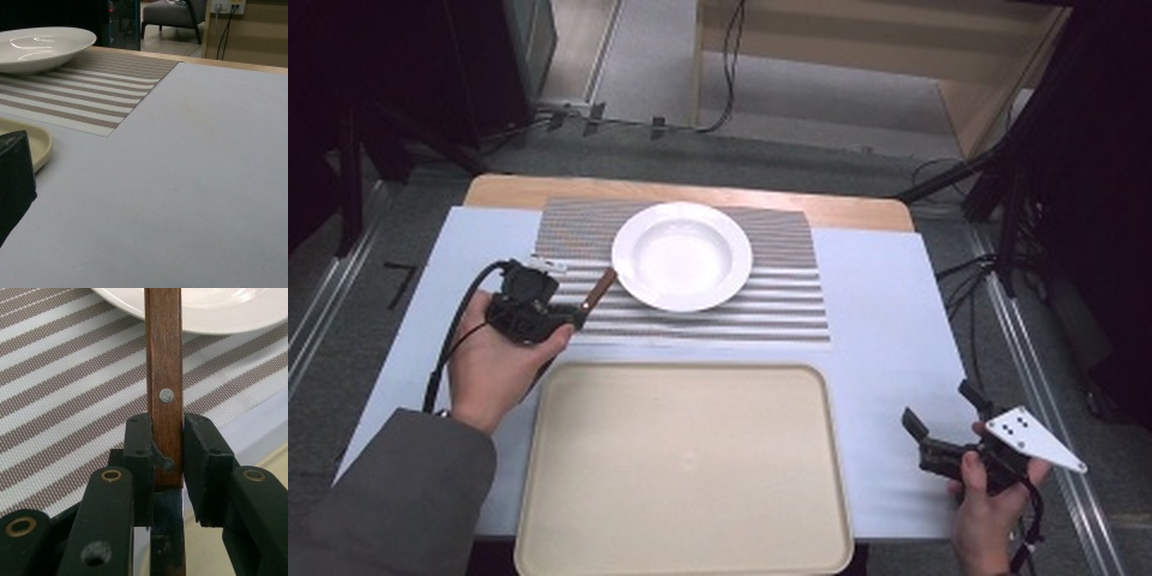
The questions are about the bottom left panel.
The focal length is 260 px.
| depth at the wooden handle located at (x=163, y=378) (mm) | 94 |
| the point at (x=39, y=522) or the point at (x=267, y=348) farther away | point at (x=267, y=348) |
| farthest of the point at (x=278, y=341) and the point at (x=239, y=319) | point at (x=278, y=341) |
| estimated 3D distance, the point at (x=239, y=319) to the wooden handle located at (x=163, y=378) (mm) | 123 |
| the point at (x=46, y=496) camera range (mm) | 160 |
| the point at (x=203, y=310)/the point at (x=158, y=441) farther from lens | point at (x=203, y=310) |
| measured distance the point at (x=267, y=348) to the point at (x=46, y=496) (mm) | 202 |
